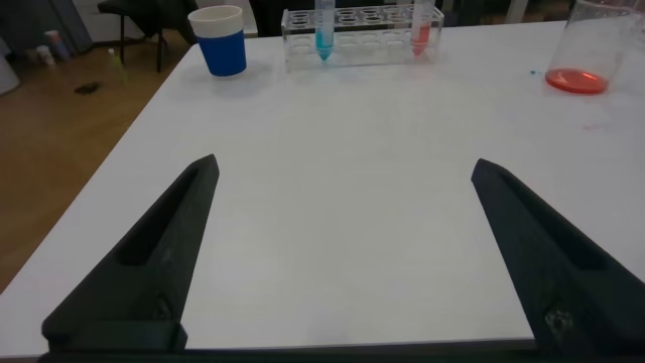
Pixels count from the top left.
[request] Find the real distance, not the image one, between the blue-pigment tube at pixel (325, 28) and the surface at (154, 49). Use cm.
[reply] Measured point to point, the blue-pigment tube at pixel (325, 28) and the surface at (154, 49) are 264.4 centimeters apart.
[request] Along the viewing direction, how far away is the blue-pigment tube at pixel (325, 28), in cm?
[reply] The range from the camera to the blue-pigment tube at pixel (325, 28) is 47.2 centimeters.
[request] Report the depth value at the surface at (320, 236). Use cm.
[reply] The surface at (320, 236) is at a depth of 27.7 centimeters.
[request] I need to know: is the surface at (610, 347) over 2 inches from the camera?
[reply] Yes.
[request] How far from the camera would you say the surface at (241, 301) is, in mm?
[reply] The estimated depth of the surface at (241, 301) from the camera is 238 millimeters.
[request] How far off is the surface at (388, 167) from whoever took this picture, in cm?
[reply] The surface at (388, 167) appears at a camera distance of 33.7 centimeters.
